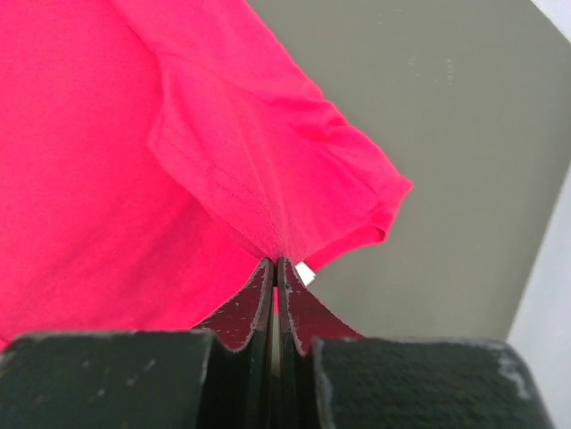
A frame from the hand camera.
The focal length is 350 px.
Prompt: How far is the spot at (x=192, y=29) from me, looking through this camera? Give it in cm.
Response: approx. 26.8 cm

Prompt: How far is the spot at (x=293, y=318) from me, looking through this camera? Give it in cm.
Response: approx. 8.4 cm

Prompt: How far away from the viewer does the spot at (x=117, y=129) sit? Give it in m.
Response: approx. 0.259 m

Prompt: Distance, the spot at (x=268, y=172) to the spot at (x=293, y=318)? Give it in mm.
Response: approx. 203 mm

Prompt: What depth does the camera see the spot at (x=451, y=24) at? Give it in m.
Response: approx. 0.379 m

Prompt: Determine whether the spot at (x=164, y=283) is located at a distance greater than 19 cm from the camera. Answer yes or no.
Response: yes

